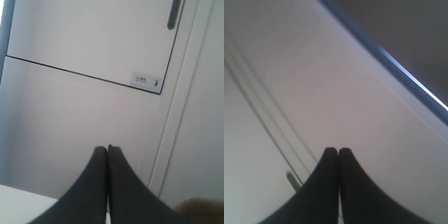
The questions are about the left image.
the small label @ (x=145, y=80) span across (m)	0.074
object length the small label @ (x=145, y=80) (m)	0.156
